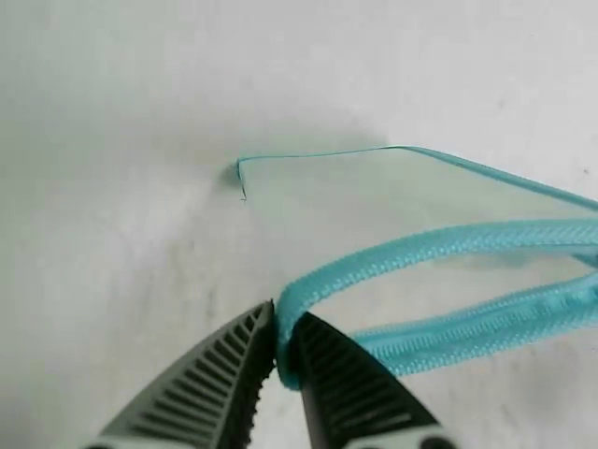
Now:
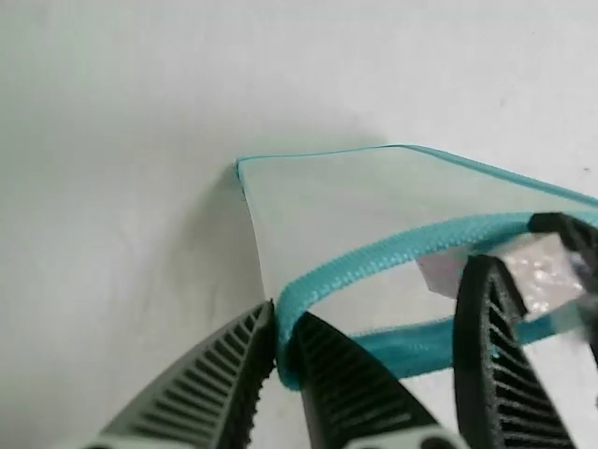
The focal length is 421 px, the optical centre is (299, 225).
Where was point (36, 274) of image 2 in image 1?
[35, 273]
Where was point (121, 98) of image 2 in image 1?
[122, 98]
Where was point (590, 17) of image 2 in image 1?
[589, 19]
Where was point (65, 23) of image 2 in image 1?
[66, 23]
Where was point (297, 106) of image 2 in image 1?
[297, 106]
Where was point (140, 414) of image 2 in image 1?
on the gripper
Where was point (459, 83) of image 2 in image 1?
[458, 84]
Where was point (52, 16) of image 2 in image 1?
[53, 16]
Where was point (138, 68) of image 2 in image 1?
[139, 68]
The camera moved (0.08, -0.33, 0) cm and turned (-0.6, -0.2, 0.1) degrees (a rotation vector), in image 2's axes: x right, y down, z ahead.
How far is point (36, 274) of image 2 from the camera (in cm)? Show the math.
Match in image 1: (35, 273)
Lens distortion: small
Corrected for the turn = (35, 273) rotated by (0.6, 0.2, -0.1) degrees = (37, 269)
Shift in y = 269 - 274 = -5 px, too small to triangulate
Depth by eye: about 28.7 cm
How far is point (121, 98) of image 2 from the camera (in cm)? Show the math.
Match in image 1: (122, 98)
Lens distortion: small
Corrected for the turn = (122, 98) rotated by (0.6, 0.2, -0.1) degrees = (123, 94)
Shift in y = 94 - 98 = -4 px, too small to triangulate
Depth by eye: about 31.1 cm
